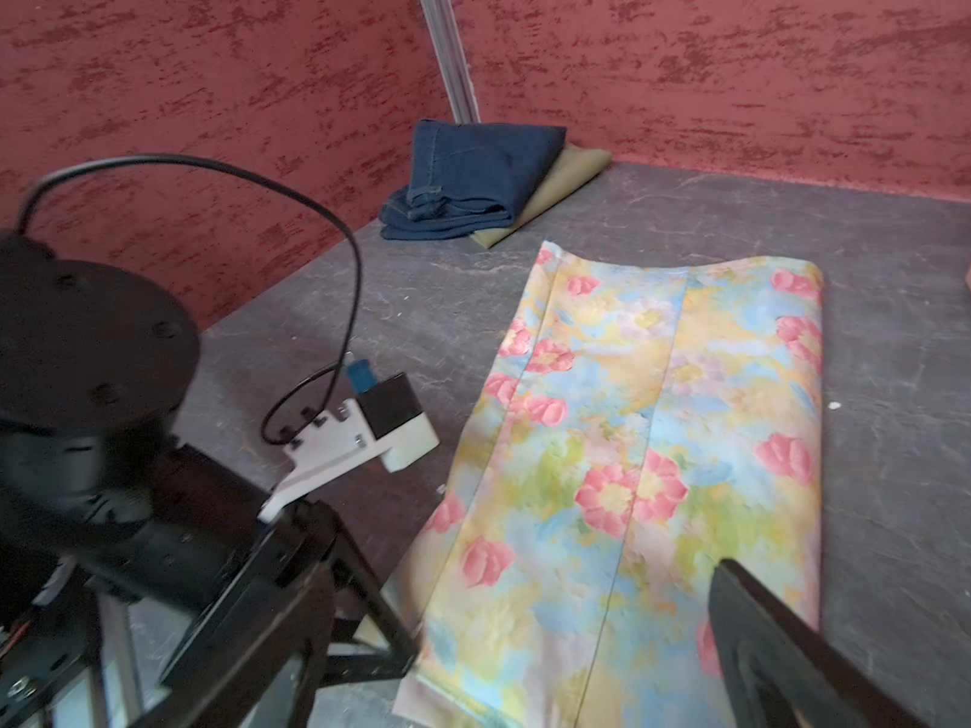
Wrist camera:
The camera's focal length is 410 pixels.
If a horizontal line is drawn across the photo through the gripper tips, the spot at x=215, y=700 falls below it.
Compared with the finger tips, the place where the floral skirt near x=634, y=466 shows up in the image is higher.
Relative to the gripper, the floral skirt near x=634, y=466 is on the right.
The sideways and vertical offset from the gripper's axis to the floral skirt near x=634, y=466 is 7.7 cm right and 9.4 cm down.
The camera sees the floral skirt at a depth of 27.1 cm.
